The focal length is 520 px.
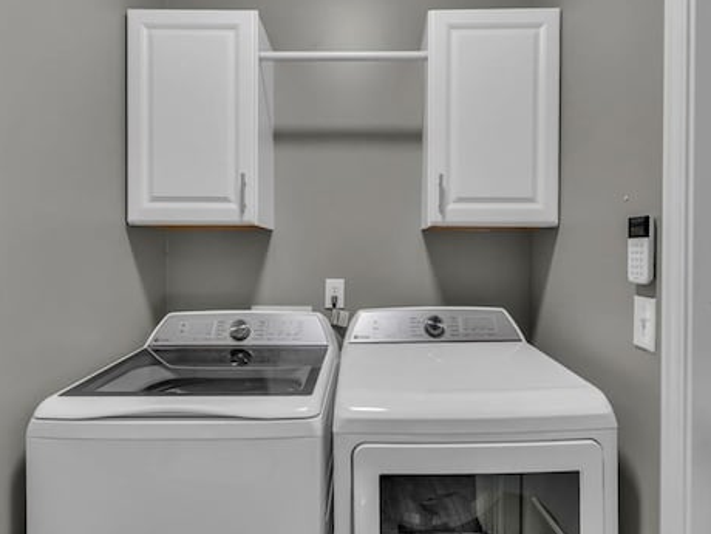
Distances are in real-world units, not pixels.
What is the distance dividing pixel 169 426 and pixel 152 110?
114 cm

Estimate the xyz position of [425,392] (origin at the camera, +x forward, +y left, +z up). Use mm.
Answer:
(1242, -170, -300)

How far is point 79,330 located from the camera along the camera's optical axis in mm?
1565

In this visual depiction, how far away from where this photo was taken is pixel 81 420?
117 centimetres

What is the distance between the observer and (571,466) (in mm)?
1162

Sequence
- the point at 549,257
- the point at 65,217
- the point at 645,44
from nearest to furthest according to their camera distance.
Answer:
the point at 645,44
the point at 65,217
the point at 549,257

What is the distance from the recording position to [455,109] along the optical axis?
5.84 feet

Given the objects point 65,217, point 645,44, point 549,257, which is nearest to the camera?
point 645,44

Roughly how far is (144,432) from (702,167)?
1296 millimetres

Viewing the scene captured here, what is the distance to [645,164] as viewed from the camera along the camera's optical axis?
120 cm

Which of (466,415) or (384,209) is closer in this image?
(466,415)

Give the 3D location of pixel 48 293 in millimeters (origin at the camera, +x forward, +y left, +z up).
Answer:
(1403, 818, -70)

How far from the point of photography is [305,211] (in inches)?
85.5

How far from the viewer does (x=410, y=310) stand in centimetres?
196

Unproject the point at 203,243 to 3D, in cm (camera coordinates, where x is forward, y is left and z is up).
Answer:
(220, 64, 10)

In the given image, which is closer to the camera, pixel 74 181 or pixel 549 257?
pixel 74 181

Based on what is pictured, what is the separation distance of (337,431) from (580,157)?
1.10 meters

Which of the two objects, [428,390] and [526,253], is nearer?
[428,390]

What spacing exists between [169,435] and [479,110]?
54.5 inches

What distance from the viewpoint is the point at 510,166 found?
1.78 metres

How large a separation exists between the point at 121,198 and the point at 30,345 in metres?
0.65

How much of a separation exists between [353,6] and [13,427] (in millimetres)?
1901

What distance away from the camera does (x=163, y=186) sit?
5.98ft
